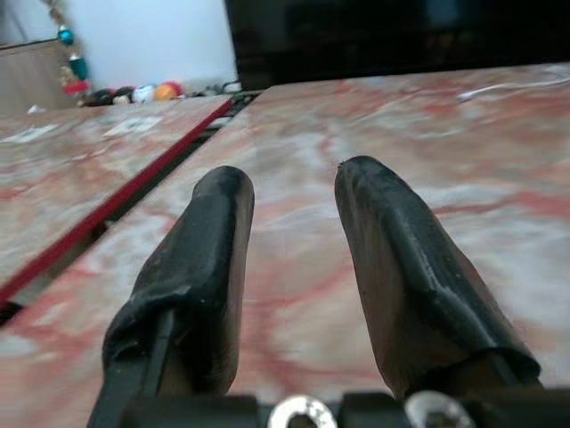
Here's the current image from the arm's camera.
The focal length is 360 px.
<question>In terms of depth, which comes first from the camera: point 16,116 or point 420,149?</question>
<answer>Point 420,149.</answer>
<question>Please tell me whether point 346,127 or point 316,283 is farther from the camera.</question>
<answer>Point 346,127.</answer>
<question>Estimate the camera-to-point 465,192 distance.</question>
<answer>Approx. 32.7 centimeters.</answer>
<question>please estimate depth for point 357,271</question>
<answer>Approx. 8.8 centimeters.</answer>
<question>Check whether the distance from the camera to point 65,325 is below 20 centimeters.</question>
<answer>No.</answer>
